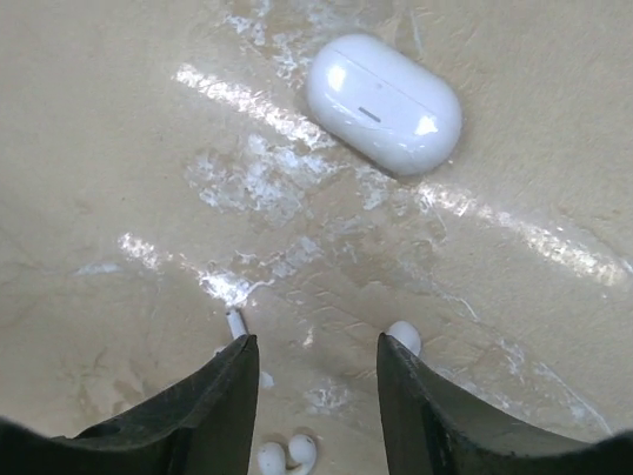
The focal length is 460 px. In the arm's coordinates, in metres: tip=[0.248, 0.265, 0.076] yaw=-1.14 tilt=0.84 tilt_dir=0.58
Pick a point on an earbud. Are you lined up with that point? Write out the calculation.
Earbud: at (302, 449)
Spot straight below the gripper: (342, 321)
Error right in the image ≈ -0.018 m
Error up in the image ≈ -0.060 m
Image right, in the arm's axes = (cos(yaw), sin(yaw)) = (cos(-1.14), sin(-1.14)) = (0.418, -0.909)
Image up, in the arm's axes = (-sin(yaw), cos(yaw)) = (0.909, 0.418)
Move = error right × image right + error up × image up = -0.018 × (0.418, -0.909) + (-0.060) × (0.909, 0.418) = (-0.062, -0.009) m
Goal = tip + move = (0.248, 0.265) + (-0.062, -0.009) = (0.186, 0.256) m
Distance to move = √((-0.062)² + (-0.009)²) = 0.063 m
Lined up (within 0.02 m)? 0.063 ≥ 0.02, so no
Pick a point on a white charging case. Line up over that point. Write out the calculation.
White charging case: at (378, 100)
Spot straight below the gripper: (342, 321)
Error right in the image ≈ 0.018 m
Error up in the image ≈ 0.090 m
Image right, in the arm's axes = (cos(yaw), sin(yaw)) = (cos(-1.14), sin(-1.14)) = (0.418, -0.909)
Image up, in the arm's axes = (-sin(yaw), cos(yaw)) = (0.909, 0.418)
Move = error right × image right + error up × image up = 0.018 × (0.418, -0.909) + 0.090 × (0.909, 0.418) = (0.089, 0.021) m
Goal = tip + move = (0.248, 0.265) + (0.089, 0.021) = (0.337, 0.286) m
Distance to move = √(0.089² + 0.021²) = 0.091 m
Lined up before moving (within 0.02 m)? 0.091 ≥ 0.02, so no
